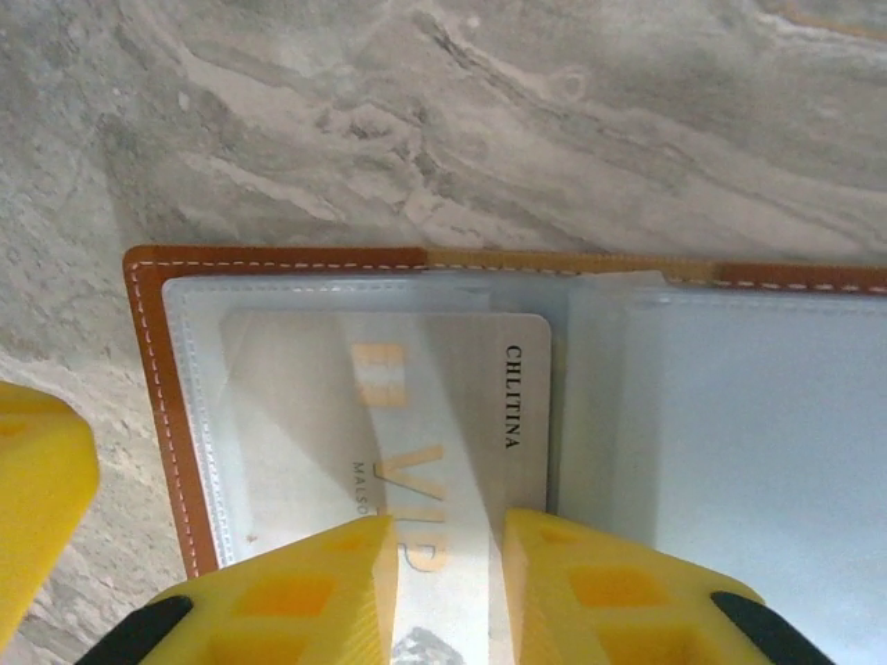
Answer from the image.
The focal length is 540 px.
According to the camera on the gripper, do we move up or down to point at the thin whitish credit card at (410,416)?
up
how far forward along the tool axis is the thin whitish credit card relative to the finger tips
about 0.006 metres
